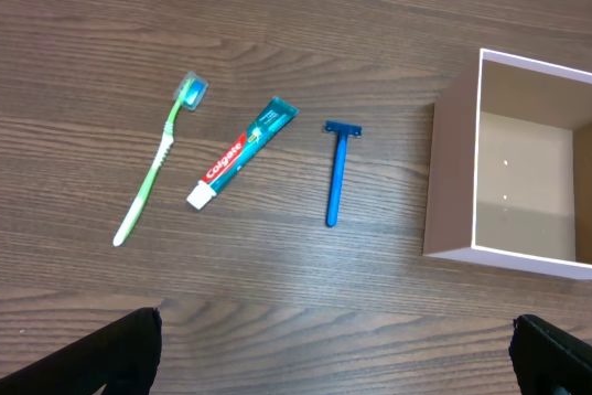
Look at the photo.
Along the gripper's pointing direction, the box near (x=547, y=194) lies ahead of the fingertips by 30.9 centimetres.
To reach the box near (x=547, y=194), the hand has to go right.
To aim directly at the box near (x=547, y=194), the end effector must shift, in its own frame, down.
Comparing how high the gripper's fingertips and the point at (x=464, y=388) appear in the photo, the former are higher.
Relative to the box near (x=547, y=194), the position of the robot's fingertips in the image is lower.
